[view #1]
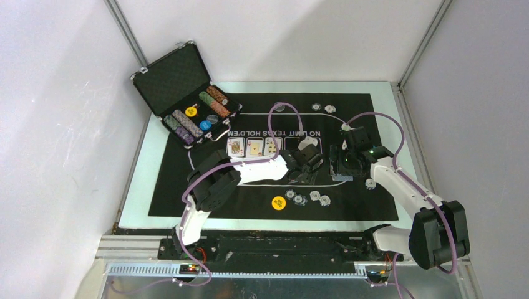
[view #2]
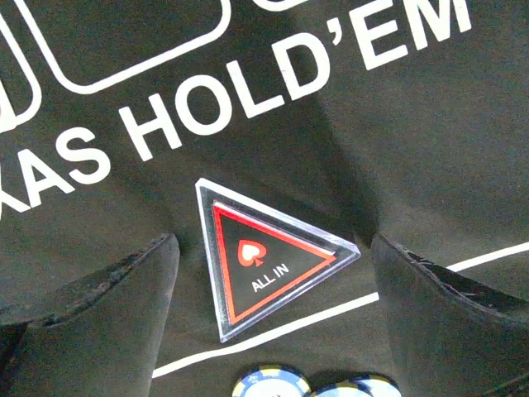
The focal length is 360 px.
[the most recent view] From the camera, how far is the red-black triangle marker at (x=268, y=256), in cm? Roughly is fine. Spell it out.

Fifteen centimetres

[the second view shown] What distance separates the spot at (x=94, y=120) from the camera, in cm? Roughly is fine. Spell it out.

Fourteen centimetres

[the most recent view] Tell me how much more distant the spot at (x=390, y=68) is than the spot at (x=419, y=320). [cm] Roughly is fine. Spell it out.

Four centimetres

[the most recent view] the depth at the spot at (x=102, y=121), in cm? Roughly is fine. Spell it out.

Fourteen centimetres

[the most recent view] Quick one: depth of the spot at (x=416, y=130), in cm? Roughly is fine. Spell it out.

Fourteen centimetres

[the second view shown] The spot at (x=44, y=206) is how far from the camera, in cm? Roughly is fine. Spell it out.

Fifteen centimetres

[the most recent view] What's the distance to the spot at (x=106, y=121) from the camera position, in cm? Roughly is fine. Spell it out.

Fourteen centimetres

